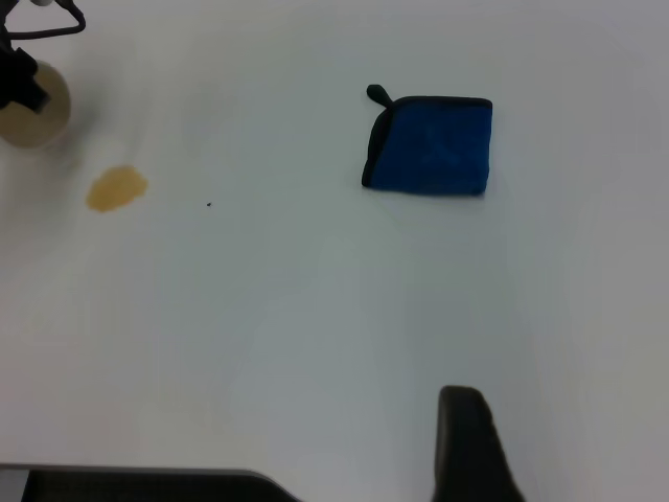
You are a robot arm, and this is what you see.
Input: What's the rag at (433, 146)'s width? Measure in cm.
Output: around 11.2 centimetres
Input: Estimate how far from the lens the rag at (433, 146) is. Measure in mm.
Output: around 595 millimetres
